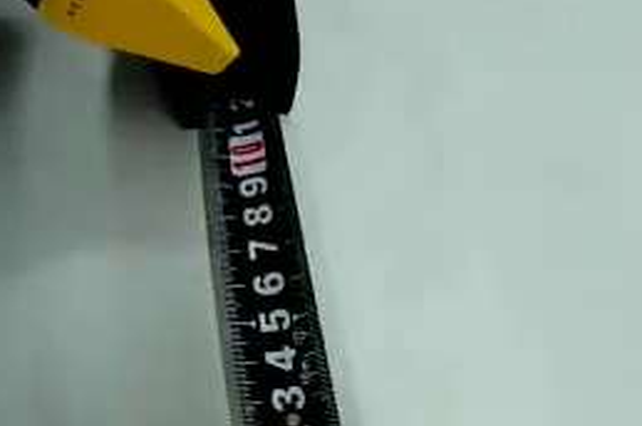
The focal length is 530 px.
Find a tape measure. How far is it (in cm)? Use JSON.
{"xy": [273, 352], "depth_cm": 11.9}
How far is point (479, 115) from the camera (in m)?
0.170
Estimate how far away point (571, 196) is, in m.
0.159
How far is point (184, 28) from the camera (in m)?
0.120
